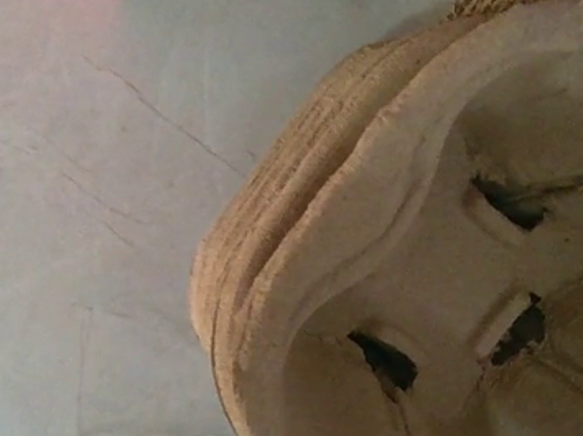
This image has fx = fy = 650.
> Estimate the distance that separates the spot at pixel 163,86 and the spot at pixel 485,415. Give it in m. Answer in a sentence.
The real-world distance between the spot at pixel 163,86 and the spot at pixel 485,415 is approximately 0.125 m.
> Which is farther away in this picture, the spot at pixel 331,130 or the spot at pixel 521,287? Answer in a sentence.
In terms of distance to the camera, between the spot at pixel 331,130 and the spot at pixel 521,287 the larger belongs to the spot at pixel 521,287.
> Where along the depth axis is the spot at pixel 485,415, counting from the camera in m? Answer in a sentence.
The distance between the camera and the spot at pixel 485,415 comes out to 0.161 m.
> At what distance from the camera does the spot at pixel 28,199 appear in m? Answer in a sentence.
The photo places the spot at pixel 28,199 at a depth of 0.184 m.
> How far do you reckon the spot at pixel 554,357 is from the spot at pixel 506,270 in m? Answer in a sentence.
A string stretched from the spot at pixel 554,357 to the spot at pixel 506,270 would measure 0.025 m.
